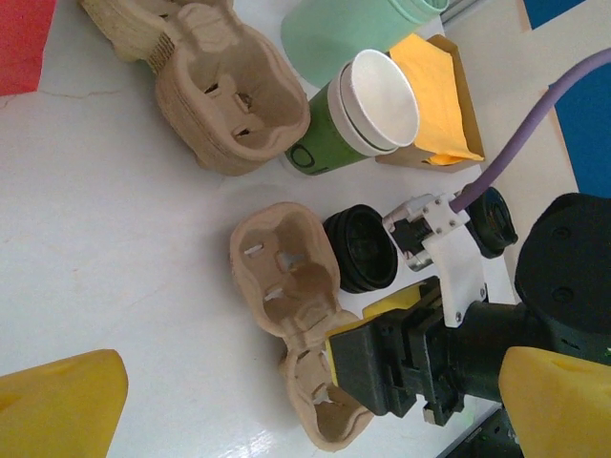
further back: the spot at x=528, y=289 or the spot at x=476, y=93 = spot at x=476, y=93
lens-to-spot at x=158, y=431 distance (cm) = 26.6
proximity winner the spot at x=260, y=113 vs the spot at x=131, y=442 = spot at x=131, y=442
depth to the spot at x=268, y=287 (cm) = 34.7
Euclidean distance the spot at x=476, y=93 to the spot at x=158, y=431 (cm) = 80.8
